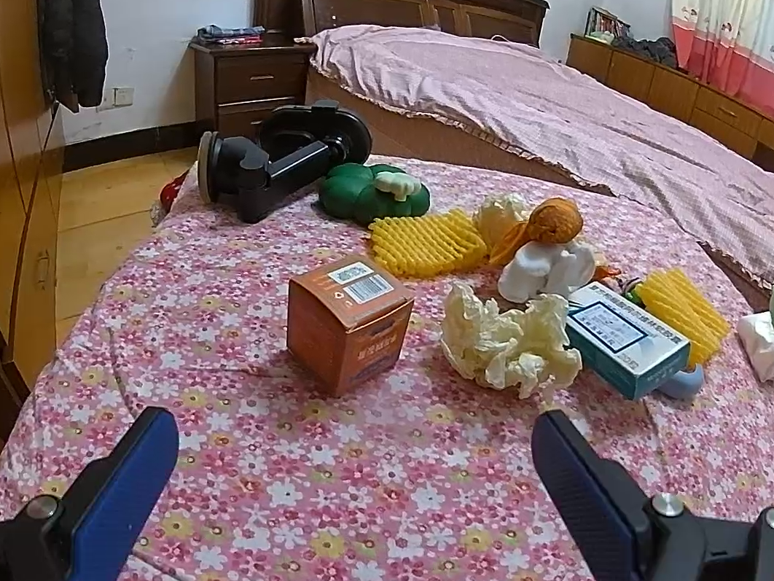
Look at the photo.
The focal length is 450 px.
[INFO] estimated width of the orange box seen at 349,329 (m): 0.069
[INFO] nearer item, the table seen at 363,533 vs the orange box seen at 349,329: table
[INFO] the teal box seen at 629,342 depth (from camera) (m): 0.214
